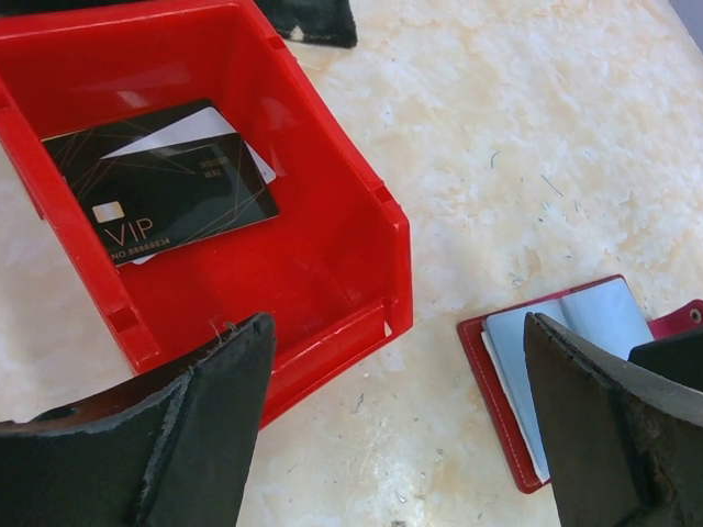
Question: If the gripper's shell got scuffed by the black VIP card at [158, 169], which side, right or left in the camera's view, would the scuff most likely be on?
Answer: Left

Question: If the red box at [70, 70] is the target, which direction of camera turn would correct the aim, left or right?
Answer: Left

